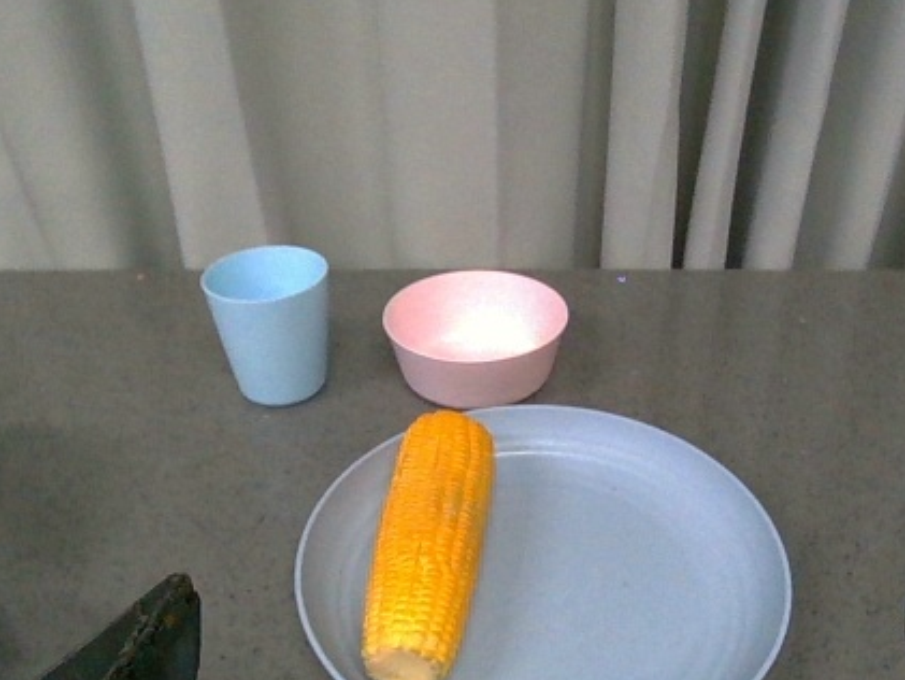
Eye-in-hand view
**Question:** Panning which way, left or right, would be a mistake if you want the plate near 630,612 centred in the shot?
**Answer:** left

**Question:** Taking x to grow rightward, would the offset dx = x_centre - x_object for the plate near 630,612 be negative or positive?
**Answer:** negative

